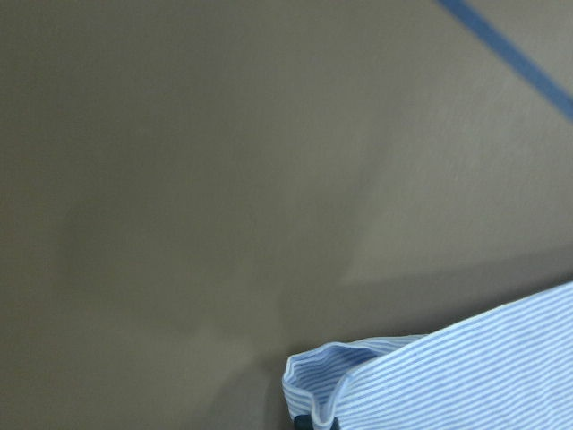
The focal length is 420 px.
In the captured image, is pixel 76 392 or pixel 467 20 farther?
pixel 467 20

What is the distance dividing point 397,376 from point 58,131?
17.4 centimetres

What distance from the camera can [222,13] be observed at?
0.615 ft

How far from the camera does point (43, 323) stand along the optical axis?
175 mm

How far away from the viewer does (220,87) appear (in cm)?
18.8

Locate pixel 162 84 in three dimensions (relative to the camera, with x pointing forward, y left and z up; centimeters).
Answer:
(18.4, 5.5, 5.9)

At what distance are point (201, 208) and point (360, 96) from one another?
91 mm

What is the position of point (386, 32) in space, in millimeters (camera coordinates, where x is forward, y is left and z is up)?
(200, -48, 89)

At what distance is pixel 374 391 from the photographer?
0.539 ft

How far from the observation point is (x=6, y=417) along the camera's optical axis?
0.172 metres

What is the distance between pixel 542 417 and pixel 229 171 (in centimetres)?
17.2

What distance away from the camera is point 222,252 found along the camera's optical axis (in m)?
0.187

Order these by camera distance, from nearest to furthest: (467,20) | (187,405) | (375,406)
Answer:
(375,406)
(187,405)
(467,20)

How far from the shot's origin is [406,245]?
0.657ft

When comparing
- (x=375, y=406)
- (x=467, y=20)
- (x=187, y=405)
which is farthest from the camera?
(x=467, y=20)

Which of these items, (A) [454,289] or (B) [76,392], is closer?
(B) [76,392]

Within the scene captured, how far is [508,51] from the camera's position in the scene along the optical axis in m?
0.210

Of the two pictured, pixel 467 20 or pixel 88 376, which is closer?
pixel 88 376

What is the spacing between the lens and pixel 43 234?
6.94 inches

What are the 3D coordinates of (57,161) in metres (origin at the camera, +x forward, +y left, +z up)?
(0.178, 0.098, 0.024)

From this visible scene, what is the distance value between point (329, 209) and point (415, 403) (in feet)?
0.291

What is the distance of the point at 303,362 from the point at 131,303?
0.079m

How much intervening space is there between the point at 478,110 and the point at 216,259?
0.481 feet
